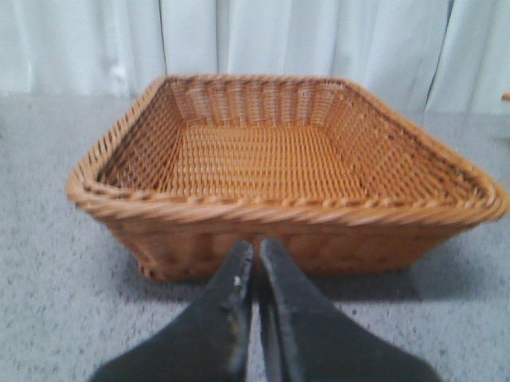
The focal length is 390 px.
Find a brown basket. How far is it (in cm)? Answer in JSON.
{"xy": [215, 159], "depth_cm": 39.0}
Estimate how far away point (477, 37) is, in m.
0.616
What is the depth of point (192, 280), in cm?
24.6
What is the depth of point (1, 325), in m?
0.205
